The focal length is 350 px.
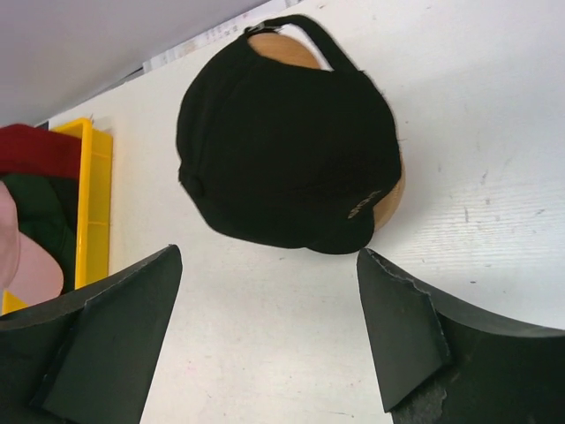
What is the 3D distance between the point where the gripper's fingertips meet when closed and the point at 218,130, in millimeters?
110

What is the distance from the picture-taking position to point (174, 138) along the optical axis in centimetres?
57.9

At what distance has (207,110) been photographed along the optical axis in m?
0.228

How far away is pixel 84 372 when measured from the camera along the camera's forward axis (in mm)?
78

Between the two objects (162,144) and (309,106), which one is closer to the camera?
(309,106)

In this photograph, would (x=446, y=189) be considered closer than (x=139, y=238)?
Yes

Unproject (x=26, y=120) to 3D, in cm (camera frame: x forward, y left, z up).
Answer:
(81.7, 61.4, 23.1)

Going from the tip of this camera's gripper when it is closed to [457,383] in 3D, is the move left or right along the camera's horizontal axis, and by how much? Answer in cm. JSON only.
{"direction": "right", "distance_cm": 3.9}

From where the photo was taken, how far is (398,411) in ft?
0.319

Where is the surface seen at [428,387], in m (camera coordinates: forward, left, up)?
(0.077, -0.033, -0.038)

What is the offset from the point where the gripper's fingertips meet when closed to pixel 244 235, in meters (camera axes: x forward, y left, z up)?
(0.116, 0.023, 0.003)

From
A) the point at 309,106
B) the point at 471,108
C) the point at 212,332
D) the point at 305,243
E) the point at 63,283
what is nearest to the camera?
the point at 309,106

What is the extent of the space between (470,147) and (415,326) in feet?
1.118

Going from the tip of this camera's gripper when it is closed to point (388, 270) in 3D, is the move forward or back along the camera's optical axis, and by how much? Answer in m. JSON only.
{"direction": "back", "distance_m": 0.036}

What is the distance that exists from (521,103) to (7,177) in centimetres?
73.1

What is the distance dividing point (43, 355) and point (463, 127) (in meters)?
0.408

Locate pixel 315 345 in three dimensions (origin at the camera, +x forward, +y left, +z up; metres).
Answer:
(0.424, -0.040, -0.158)

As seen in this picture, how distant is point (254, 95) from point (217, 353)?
0.394 metres

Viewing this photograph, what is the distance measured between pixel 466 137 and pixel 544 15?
137 mm

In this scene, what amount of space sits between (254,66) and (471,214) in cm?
27.2

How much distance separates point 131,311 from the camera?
0.333 feet

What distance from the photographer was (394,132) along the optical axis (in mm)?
242

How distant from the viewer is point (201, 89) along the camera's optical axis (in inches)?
9.50

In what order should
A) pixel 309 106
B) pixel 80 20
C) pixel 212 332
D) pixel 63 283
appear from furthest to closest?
pixel 63 283, pixel 80 20, pixel 212 332, pixel 309 106

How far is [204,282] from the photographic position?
20.34 inches

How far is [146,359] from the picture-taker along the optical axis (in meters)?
0.112

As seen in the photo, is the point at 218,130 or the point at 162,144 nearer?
the point at 218,130
